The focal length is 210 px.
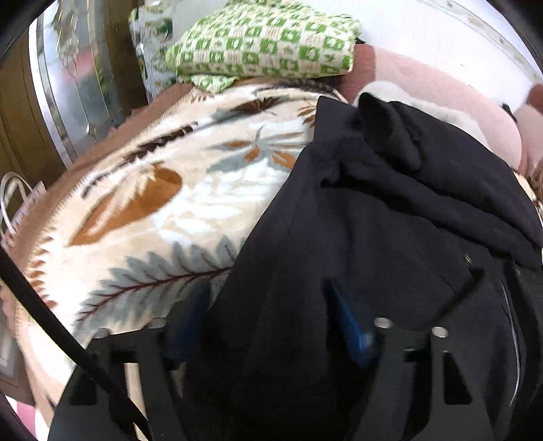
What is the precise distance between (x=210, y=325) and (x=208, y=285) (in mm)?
23

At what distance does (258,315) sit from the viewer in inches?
4.09

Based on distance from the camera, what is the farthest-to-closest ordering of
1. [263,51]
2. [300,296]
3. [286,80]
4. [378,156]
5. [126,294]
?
[286,80] > [263,51] > [378,156] > [126,294] > [300,296]

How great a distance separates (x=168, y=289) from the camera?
135 millimetres

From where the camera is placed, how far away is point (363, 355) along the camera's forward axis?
0.060m

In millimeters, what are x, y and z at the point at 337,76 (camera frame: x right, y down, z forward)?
(180, -400, 431)

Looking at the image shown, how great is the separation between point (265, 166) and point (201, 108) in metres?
0.292

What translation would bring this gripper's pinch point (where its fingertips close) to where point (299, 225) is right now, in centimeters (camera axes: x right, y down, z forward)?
(2.0, -3.6, 0.5)

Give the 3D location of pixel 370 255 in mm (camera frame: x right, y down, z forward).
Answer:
(67, 19, 128)

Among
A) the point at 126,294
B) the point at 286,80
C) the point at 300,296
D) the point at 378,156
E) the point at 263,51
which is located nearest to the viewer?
the point at 300,296

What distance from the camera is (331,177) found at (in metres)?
0.180

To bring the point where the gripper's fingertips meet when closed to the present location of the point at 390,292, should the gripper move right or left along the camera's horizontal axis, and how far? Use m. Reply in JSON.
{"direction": "right", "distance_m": 0.074}

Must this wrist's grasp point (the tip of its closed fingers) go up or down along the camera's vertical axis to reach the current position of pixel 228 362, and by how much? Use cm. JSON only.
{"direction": "down", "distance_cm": 3.5}

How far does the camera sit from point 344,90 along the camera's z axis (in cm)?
44.5

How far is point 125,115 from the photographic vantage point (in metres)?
0.656

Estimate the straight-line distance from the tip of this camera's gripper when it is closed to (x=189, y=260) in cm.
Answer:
6.7

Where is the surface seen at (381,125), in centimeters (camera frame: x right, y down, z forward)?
(11.3, -10.3, 17.3)

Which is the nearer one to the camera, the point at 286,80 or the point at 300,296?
the point at 300,296

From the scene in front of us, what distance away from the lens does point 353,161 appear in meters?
0.178

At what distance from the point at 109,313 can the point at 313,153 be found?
223 millimetres

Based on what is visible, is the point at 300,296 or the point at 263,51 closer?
the point at 300,296

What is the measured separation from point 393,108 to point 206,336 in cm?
27.6

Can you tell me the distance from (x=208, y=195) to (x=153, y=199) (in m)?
0.057

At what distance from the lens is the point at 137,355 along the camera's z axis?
0.173 ft

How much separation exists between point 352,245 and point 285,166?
0.137 metres

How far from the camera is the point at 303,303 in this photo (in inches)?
4.02

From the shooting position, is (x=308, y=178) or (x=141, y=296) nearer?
(x=141, y=296)
